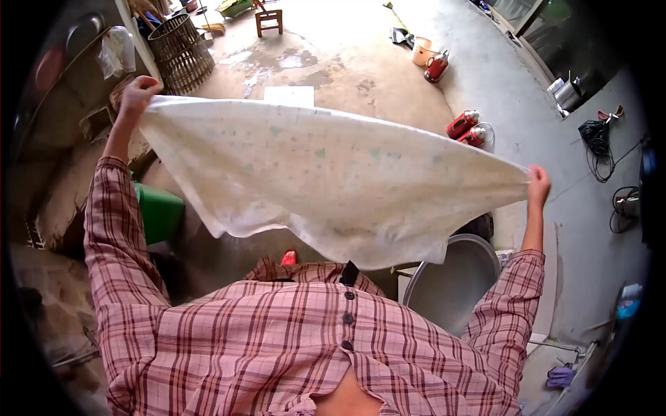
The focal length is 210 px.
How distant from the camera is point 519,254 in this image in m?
0.304

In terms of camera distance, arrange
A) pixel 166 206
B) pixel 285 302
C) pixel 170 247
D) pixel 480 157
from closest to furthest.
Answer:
pixel 285 302 → pixel 480 157 → pixel 166 206 → pixel 170 247

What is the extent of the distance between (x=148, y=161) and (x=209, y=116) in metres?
1.718

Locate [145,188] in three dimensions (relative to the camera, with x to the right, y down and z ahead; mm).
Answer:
(-991, -38, 816)

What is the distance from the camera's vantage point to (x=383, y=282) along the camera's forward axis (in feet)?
4.409

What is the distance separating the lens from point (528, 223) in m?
0.320

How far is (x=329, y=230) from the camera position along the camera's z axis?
60.5cm

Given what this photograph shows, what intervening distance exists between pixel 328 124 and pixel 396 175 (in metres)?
0.162

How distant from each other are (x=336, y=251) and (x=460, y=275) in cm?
92.3

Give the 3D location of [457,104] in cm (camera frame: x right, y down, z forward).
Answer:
(120.0, -86.9, 163.8)

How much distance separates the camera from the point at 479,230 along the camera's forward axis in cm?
124.2

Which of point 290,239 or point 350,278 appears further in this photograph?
point 290,239

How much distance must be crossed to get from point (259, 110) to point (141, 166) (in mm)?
1794

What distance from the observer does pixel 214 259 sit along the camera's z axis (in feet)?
4.268

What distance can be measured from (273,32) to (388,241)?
98.53 inches

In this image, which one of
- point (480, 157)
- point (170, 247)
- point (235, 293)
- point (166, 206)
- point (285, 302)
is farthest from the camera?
point (170, 247)

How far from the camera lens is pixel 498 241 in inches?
54.14

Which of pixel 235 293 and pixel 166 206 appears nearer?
pixel 235 293

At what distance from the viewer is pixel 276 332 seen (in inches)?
6.74

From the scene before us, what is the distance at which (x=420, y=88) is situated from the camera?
5.742 ft

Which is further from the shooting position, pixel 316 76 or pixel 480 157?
pixel 316 76

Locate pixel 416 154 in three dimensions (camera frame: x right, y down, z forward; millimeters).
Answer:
(152, -72, 355)

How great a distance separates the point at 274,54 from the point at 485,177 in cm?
216.5
